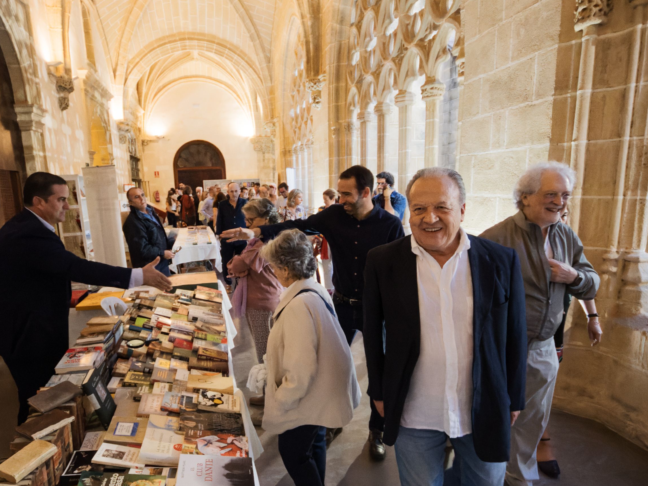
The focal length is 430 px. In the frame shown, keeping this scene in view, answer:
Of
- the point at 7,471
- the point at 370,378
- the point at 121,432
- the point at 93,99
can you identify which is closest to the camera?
the point at 7,471

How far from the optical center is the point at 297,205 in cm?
760

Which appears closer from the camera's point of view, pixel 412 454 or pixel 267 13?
pixel 412 454

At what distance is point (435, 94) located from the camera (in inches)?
213

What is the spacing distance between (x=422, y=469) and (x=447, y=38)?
185 inches

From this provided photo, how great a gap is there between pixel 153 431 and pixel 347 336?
1.82 m

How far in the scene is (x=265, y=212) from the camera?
3.86 metres

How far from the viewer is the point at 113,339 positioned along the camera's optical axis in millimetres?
2408

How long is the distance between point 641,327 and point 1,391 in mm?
5224

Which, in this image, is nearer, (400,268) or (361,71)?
(400,268)

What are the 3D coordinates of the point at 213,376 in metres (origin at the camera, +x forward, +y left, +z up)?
(2.17, 0.59, -0.70)

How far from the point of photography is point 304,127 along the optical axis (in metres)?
12.1

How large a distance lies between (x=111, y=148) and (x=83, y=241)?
7.78m

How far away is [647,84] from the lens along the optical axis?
9.82 ft

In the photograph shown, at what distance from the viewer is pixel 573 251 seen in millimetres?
2507

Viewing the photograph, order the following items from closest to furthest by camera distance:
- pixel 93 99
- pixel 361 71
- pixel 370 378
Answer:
1. pixel 370 378
2. pixel 361 71
3. pixel 93 99

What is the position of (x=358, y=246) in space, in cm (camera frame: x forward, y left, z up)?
(294, -21, -3)

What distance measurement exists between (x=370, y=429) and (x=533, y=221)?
1.48 metres

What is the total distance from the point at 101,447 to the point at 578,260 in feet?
8.35

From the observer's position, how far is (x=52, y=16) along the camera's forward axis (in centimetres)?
736

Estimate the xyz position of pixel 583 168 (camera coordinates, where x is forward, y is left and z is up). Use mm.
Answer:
(3205, -1756, 497)

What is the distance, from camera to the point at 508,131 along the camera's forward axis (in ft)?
11.7

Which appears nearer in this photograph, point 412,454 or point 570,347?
point 412,454
